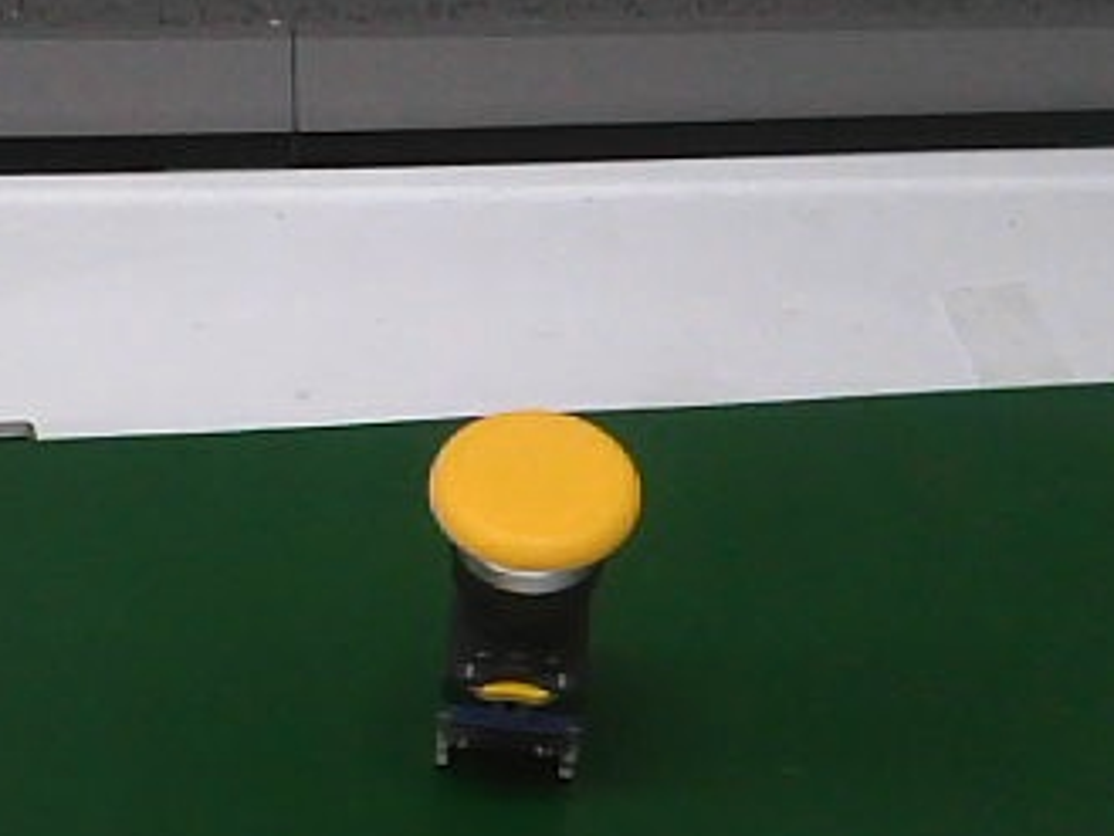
**Question:** Hey, how wide's the yellow button near (533, 489)? No need to be exact. Use a full sentence.
**Answer:** To grasp the yellow button near (533, 489), the gripper must open about 36 mm.

